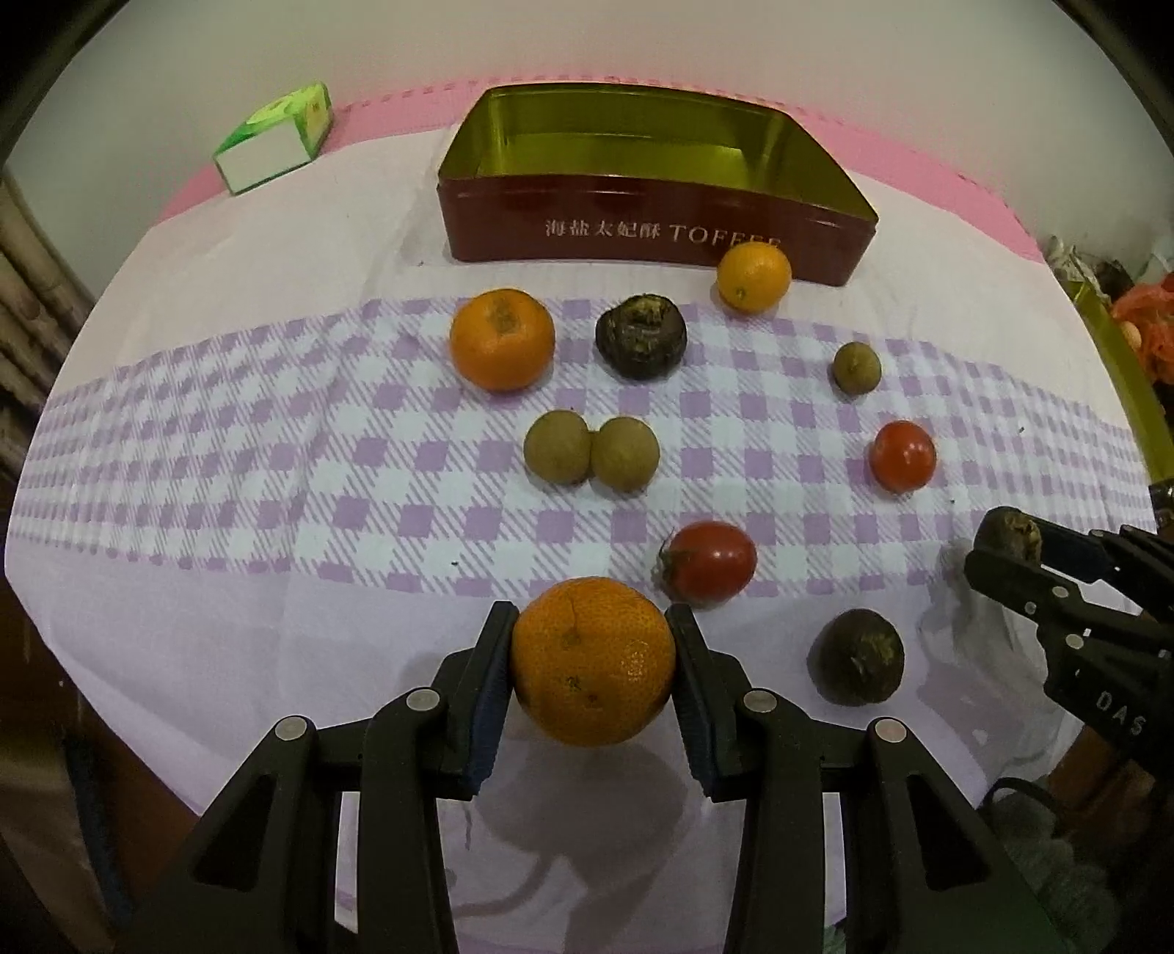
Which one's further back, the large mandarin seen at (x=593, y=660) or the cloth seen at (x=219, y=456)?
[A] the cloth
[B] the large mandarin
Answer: [A]
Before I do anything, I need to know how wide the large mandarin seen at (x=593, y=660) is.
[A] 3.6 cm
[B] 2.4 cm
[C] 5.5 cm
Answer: [A]
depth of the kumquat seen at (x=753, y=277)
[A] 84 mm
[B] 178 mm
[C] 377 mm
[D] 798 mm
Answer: [B]
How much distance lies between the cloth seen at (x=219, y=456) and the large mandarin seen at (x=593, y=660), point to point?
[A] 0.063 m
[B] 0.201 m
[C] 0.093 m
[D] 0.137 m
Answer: [B]
